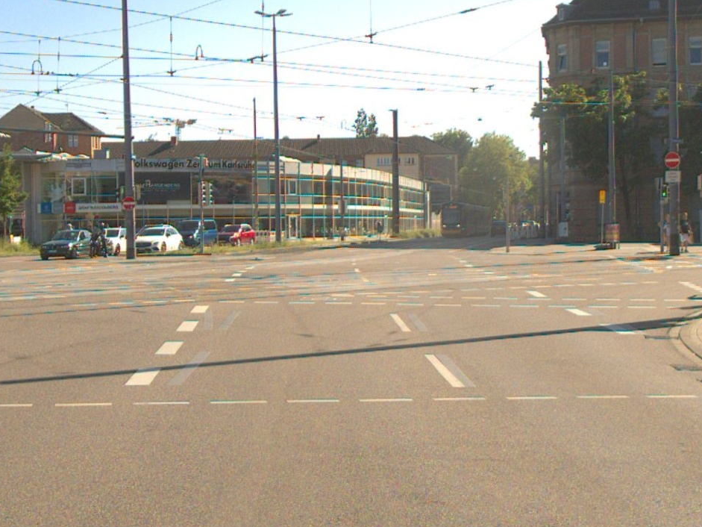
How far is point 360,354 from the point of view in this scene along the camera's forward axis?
592 inches

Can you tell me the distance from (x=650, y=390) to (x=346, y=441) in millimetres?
4386

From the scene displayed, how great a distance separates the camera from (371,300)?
23.9 metres

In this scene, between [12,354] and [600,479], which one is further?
[12,354]

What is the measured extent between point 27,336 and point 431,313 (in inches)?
288

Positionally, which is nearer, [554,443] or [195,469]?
[195,469]

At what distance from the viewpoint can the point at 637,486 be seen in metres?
7.40

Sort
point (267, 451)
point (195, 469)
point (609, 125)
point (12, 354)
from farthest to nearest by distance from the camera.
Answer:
point (609, 125)
point (12, 354)
point (267, 451)
point (195, 469)

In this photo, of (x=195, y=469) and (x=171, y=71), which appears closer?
(x=195, y=469)

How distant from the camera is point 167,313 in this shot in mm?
20583

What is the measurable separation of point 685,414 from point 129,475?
5162 mm

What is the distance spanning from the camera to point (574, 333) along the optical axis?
17.9 meters

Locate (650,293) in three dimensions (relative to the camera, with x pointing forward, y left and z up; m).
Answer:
(25.92, -6.37, -0.61)

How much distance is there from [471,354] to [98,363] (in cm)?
458

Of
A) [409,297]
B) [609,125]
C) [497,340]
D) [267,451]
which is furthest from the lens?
[609,125]

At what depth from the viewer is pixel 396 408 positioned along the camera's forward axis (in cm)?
1057

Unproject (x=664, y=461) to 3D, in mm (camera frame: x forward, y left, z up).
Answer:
(8292, -2122, -1277)

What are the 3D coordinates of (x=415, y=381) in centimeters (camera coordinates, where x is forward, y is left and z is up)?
(1256, -66, -116)

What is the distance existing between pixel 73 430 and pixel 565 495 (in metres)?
4.00

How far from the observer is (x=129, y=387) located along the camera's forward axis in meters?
11.9

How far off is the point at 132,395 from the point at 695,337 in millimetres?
9235

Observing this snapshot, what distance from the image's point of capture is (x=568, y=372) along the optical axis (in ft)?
44.3

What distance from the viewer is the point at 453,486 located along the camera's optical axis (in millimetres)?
7372
